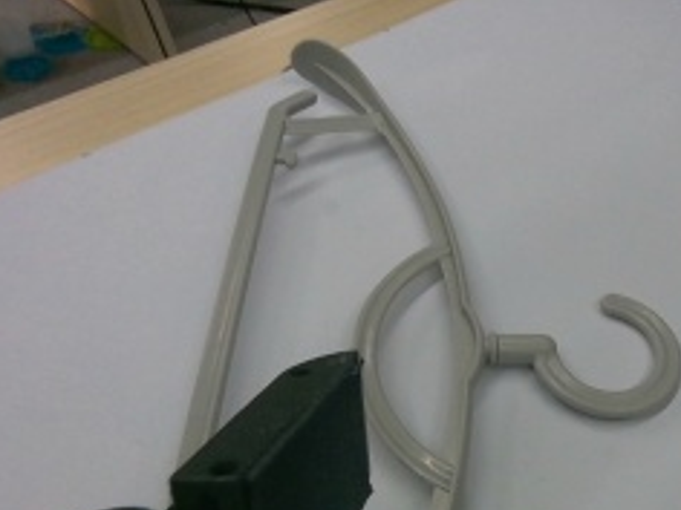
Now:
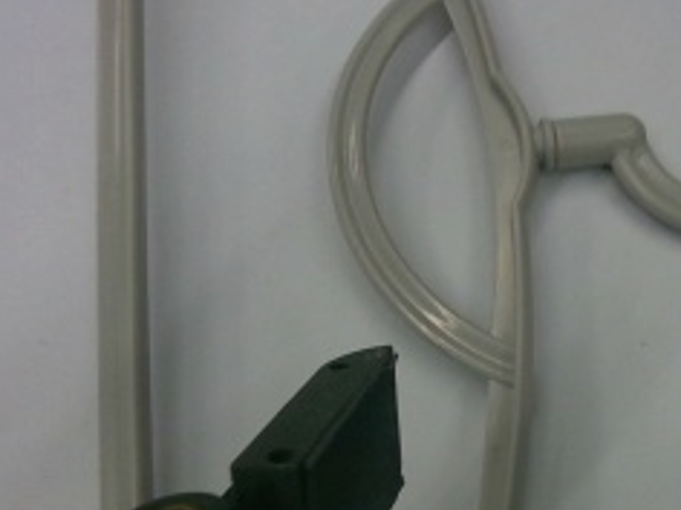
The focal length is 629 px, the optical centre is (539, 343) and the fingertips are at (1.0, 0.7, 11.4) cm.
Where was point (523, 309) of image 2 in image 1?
[463, 440]
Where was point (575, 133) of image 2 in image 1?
[511, 343]
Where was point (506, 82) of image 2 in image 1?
[471, 310]
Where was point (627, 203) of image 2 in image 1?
[542, 390]
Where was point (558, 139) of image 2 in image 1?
[499, 345]
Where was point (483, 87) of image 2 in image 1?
[456, 311]
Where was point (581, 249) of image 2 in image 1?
[508, 415]
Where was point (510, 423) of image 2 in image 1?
out of view
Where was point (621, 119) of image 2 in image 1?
[541, 338]
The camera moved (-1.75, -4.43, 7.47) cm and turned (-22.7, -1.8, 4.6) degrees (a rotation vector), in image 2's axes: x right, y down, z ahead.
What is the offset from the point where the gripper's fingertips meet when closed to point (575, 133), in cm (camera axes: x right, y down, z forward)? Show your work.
Match in image 1: (511, 343)
Lens distortion: small
Without the rotation = (511, 343) rotated by (22.7, 1.8, -4.6) degrees = (519, 82)
Disparity in x = 519 − 575 = -56 px
Pixels from centre = 519 − 539 = -20 px
Depth = (focal length × move right − pixels from centre × move ahead) ÷ disparity = (629 × (-1.75) − (-20) × 7.47) ÷ (-56) = (-1100.75 − (-149.4)) ÷ (-56) = -951.35 ÷ (-56) = 17.0 cm
Right of the camera = (x − centre x) × depth ÷ focal length = (575 − 539) × 17.0 ÷ 629 = 1.0 cm
Down from the camera = (y − centre y) × depth ÷ focal length = (133 − 343) × 17.0 ÷ 629 = -5.7 cm
From the fingertips = (right, down, depth) − fingertips = (1.0, -5.7, 17.0) − (1.0, 0.7, 11.4) = (0.0, -6.4, 5.6) cm
Between the fingers? no
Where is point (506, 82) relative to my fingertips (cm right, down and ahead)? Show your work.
Match in image 1: (471, 310)
Lens distortion: small
Without the rotation = (471, 310) rotated by (22.7, 1.8, -4.6) degrees = (472, 47)
Disparity in y = 47 − 82 = -35 px
Pixels from centre = 47 − 343 = -296 px
Depth = (focal length × move down − pixels from centre × move ahead) ÷ disparity = (629 × (-4.43) − (-296) × 7.47) ÷ (-35) = (-2786.47 − (-2211.12)) ÷ (-35) = -575.35 ÷ (-35) = 16.4 cm
Right of the camera = (x − centre x) × depth ÷ focal length = (506 − 539) × 16.4 ÷ 629 = -0.9 cm
Down from the camera = (y − centre y) × depth ÷ focal length = (82 − 343) × 16.4 ÷ 629 = -6.8 cm
From the fingertips = (right, down, depth) − fingertips = (-0.9, -6.8, 16.4) − (1.0, 0.7, 11.4) = (-1.9, -7.5, 5.0) cm
Between the fingers? no
